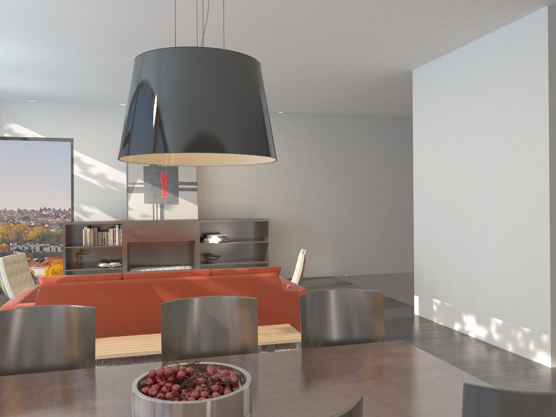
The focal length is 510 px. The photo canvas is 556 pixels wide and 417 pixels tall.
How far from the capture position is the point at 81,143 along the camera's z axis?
8.75 meters

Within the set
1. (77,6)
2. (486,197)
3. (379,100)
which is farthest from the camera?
(379,100)

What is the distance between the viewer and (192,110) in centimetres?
159

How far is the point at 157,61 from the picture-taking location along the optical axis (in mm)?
1638

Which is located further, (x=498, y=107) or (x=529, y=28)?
(x=498, y=107)

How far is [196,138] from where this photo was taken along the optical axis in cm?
158

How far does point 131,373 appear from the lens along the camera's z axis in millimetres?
2226

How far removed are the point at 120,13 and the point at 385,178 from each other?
6.89 metres

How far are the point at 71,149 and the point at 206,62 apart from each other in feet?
25.9

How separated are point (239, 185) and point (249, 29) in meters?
4.74

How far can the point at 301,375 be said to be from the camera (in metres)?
2.18

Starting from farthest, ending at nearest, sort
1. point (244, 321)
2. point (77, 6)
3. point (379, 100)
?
point (379, 100)
point (77, 6)
point (244, 321)

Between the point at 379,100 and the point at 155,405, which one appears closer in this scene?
the point at 155,405

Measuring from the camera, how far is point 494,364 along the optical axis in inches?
178

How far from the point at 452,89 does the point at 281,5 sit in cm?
241

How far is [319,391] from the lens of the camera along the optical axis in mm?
1990

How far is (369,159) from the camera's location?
33.5 ft

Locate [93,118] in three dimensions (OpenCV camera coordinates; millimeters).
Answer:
(-3180, -1554, 8799)

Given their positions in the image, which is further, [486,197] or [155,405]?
[486,197]

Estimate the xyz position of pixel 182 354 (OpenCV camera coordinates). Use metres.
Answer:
(-0.47, 0.72, 2.53)

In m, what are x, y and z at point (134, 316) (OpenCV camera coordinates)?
(-1.23, 0.92, 4.38)

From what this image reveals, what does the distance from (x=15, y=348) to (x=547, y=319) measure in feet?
13.6

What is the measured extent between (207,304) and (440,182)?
13.6 feet
